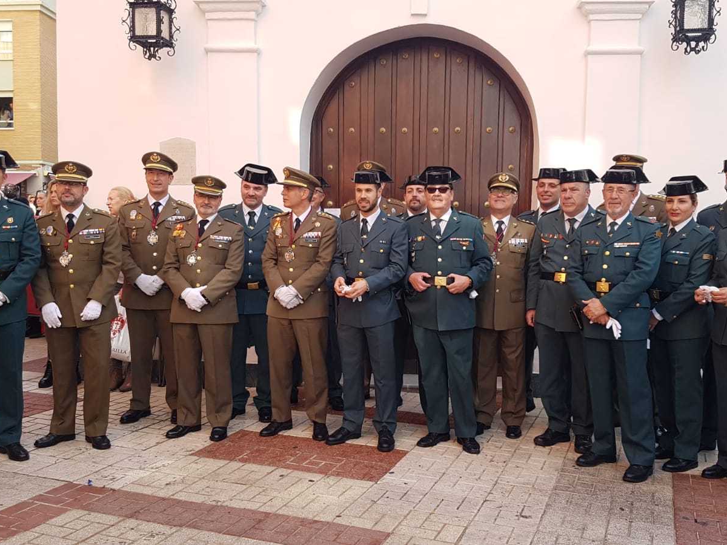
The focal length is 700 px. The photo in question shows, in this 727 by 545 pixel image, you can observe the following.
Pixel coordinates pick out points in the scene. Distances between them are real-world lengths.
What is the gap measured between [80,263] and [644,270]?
380cm

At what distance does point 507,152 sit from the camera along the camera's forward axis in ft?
23.2

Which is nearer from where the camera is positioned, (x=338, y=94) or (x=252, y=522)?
(x=252, y=522)

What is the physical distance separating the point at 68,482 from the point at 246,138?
3728 mm

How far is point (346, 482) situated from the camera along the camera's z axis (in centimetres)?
427

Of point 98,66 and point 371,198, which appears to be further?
point 98,66

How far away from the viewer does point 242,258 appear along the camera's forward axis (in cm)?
530

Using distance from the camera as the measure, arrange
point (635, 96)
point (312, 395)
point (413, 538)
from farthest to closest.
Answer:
point (635, 96)
point (312, 395)
point (413, 538)

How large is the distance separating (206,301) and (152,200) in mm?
1199

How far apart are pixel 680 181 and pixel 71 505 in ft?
14.1

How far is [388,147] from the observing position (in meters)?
7.20

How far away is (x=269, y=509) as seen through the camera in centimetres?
386

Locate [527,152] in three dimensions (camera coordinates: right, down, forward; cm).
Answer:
(166, -120, 701)

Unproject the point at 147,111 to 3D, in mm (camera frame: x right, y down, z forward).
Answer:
(-2173, -1626, 7108)

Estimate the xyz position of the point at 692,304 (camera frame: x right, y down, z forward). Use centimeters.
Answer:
(212, 21, 447)

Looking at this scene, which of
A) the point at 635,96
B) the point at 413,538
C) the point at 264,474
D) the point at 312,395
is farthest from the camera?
the point at 635,96

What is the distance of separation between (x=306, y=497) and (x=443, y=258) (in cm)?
192

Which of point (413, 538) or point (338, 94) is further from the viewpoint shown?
point (338, 94)

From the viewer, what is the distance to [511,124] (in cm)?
703

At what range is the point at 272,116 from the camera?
6.93m

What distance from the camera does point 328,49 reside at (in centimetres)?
680

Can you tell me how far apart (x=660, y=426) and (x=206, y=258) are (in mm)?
3542

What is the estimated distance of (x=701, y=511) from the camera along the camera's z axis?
12.7 ft
